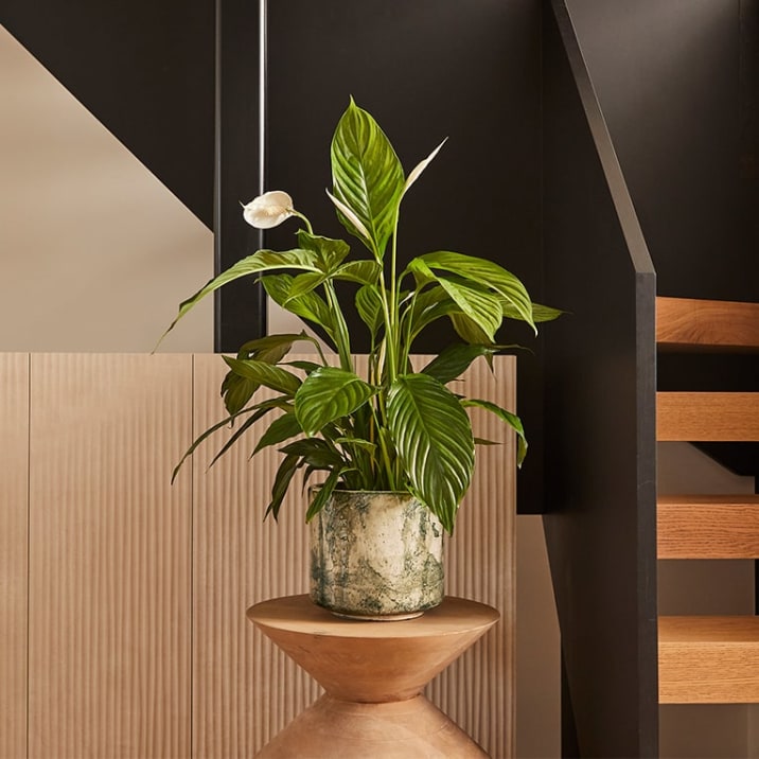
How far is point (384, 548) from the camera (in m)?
1.678
